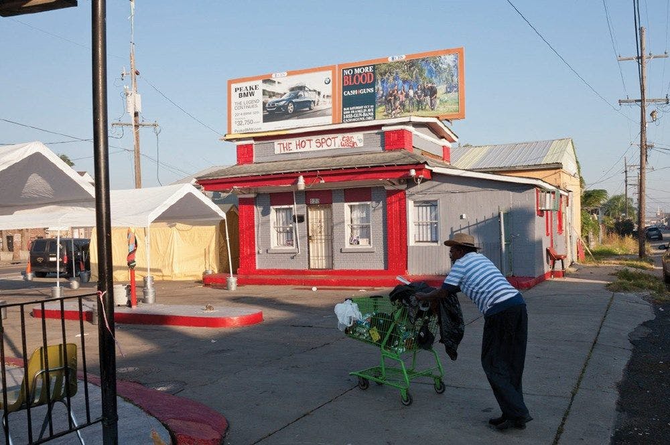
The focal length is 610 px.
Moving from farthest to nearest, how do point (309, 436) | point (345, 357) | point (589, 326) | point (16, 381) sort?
point (589, 326), point (345, 357), point (16, 381), point (309, 436)

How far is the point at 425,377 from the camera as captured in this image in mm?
7574

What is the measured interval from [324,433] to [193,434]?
1.18 m

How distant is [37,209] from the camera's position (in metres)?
14.5

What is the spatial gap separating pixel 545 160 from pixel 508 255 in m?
11.9

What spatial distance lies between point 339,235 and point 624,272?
925 cm

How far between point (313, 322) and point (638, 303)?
7.86 m

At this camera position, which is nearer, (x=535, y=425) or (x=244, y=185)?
(x=535, y=425)

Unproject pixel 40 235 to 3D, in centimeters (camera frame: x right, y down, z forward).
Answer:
(-2763, 119, 5716)

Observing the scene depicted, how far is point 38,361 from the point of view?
4.83 metres

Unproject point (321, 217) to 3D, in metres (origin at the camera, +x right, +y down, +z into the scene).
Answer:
(-0.44, -0.16, 20.58)

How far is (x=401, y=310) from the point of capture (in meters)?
6.47

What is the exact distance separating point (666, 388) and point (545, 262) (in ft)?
40.3

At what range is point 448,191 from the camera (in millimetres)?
18438

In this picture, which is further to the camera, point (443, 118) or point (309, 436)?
point (443, 118)

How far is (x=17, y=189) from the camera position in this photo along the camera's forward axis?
41.4ft

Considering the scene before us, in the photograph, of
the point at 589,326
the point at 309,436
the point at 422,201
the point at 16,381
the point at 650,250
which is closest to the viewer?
the point at 309,436

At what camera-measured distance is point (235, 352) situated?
31.2 ft

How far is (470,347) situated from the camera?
9.47 metres

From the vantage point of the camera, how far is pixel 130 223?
14.7 meters

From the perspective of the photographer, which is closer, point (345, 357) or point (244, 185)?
point (345, 357)

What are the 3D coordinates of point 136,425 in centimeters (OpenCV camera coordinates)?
(-182, 187, 559)

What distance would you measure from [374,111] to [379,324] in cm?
1621
